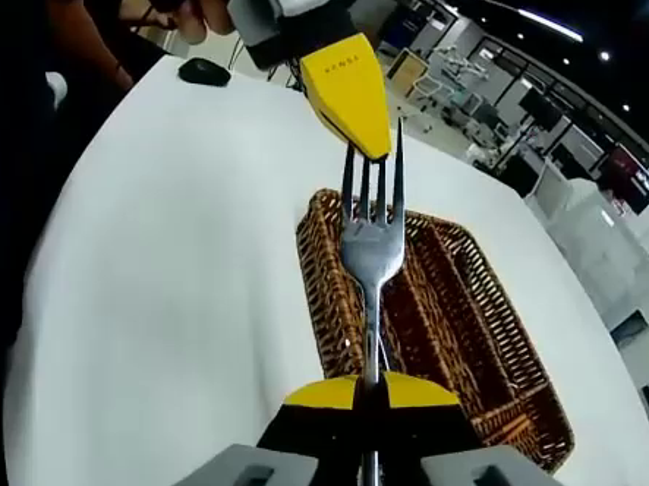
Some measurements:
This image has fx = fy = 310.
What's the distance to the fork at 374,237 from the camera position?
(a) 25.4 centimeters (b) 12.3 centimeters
(b)
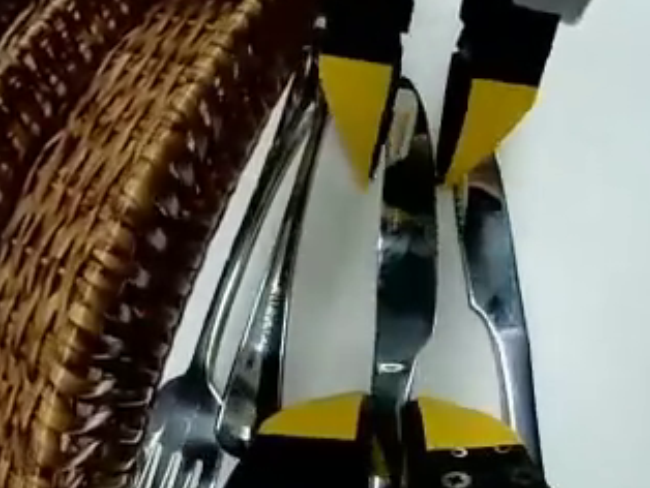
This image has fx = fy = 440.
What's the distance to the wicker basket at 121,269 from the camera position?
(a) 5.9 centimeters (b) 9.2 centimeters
(b)
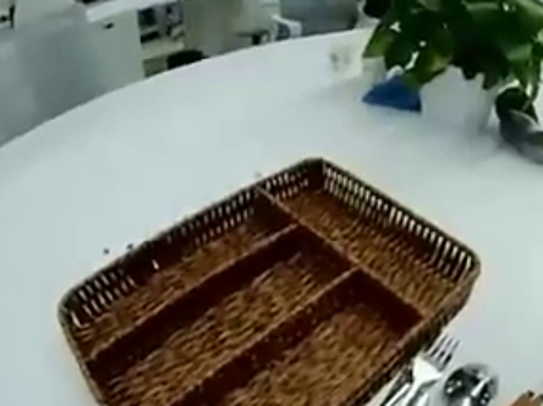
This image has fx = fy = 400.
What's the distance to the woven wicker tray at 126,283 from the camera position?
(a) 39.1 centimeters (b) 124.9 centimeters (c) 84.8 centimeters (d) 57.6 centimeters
(a)
